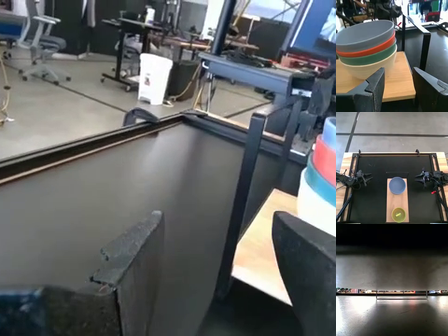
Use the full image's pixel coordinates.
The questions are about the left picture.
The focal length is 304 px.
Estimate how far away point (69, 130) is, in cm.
291.2
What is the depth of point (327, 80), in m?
0.483
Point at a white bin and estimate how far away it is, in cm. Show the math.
Position in the image: (155, 78)
Edges: (139, 76), (167, 83)
Apparent size = √((167 − 139)² + (83 − 76)²) = 29 px
Real size ≈ 42.2 cm
Depth = focal length × real size / apparent size = 304 × 42.2 / 29 = 442.4 cm
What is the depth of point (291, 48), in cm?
93.9
